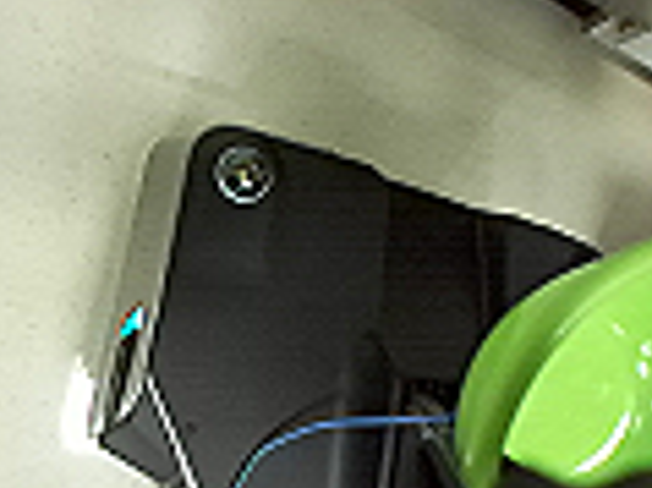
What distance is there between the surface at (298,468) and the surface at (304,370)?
They're about 8.7 cm apart.
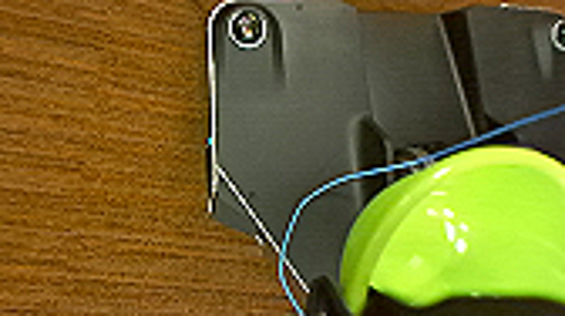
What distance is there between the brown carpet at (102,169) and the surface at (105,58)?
They're about 24.2 cm apart.
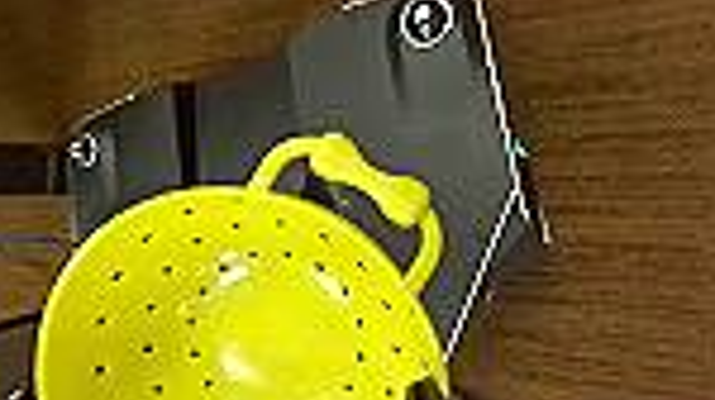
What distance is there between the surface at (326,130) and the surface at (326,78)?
They're about 6.3 cm apart.
